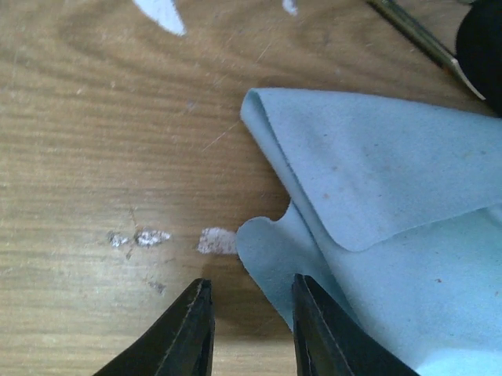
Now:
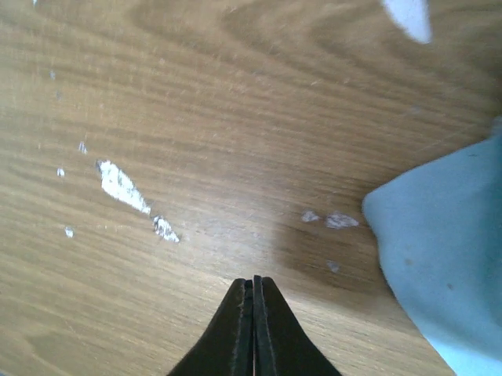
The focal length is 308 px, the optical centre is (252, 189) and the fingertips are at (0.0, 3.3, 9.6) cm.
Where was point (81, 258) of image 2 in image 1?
out of view
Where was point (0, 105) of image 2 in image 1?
out of view
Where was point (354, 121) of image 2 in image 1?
[133, 127]
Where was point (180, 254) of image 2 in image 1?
out of view
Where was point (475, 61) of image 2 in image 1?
[233, 48]
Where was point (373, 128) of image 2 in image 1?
[156, 132]
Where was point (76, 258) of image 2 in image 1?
out of view
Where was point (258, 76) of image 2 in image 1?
[11, 91]
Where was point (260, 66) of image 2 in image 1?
[10, 79]
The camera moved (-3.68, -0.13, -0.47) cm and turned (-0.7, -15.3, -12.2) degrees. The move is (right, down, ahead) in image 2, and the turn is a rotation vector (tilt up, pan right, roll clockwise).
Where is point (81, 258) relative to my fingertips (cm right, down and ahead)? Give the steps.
In image 1: out of view, so can't triangulate
Depth ≈ 14.2 cm
Right of the camera = (x - centre x) * depth / focal length = (81 - 252) * 14.2 / 308 = -7.9 cm
Down from the camera = (y - centre y) * depth / focal length = (258 - 189) * 14.2 / 308 = 3.2 cm
From the fingertips = (right, down, depth) - fingertips = (-7.9, 3.2, 14.2) - (0.0, 3.3, 9.6) = (-7.9, -0.1, 4.6) cm
Would closing now pinch that exact spot? no
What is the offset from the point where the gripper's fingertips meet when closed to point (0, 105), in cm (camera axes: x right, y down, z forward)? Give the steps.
In image 1: out of view, so can't triangulate
Depth ≈ 13.8 cm
Right of the camera = (x - centre x) * depth / focal length = (0 - 252) * 13.8 / 308 = -11.3 cm
Down from the camera = (y - centre y) * depth / focal length = (105 - 189) * 13.8 / 308 = -3.8 cm
From the fingertips = (right, down, depth) - fingertips = (-11.3, -3.8, 13.8) - (0.0, 3.3, 9.6) = (-11.3, -7.1, 4.2) cm
Would closing now pinch that exact spot? no
